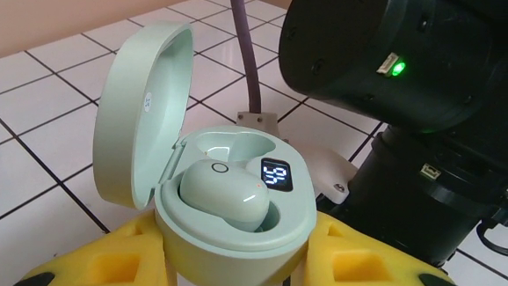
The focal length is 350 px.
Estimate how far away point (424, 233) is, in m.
0.157
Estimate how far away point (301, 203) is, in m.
0.083
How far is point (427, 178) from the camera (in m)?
0.151
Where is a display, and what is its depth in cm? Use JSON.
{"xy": [276, 172], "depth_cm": 9.4}
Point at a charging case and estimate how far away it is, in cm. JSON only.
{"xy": [141, 159], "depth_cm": 9.2}
